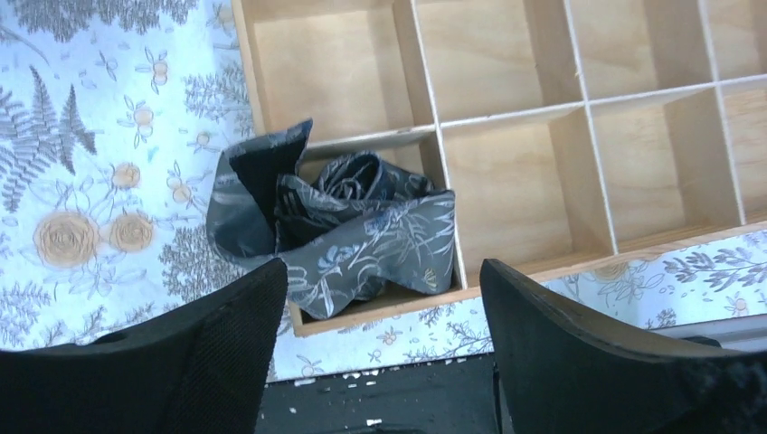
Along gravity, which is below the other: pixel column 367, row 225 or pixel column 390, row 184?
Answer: pixel column 390, row 184
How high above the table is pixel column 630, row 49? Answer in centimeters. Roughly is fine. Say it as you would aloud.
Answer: zero centimetres
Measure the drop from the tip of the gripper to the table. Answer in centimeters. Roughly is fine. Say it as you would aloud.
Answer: fifteen centimetres
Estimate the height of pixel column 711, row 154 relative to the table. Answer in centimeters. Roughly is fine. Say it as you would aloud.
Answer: four centimetres
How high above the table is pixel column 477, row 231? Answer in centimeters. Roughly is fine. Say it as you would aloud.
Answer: zero centimetres
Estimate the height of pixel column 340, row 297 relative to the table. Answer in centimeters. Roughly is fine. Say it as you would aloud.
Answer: seven centimetres
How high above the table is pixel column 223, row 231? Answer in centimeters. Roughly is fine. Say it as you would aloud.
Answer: nine centimetres
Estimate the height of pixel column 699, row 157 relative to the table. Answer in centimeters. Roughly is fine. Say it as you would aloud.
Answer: three centimetres
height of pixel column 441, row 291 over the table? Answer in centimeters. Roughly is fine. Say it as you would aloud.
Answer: five centimetres
